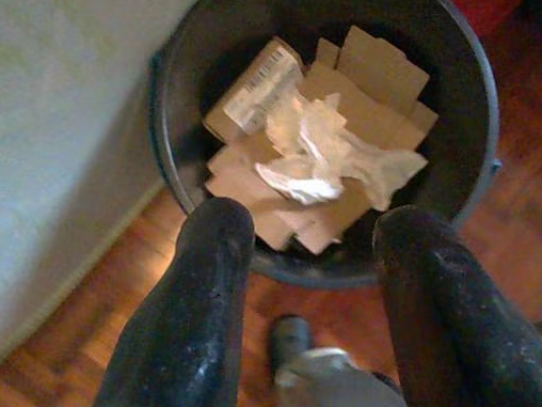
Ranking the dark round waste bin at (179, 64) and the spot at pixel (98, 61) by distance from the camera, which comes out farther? the dark round waste bin at (179, 64)
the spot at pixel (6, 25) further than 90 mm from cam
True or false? true
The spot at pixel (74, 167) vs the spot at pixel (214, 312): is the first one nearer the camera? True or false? false
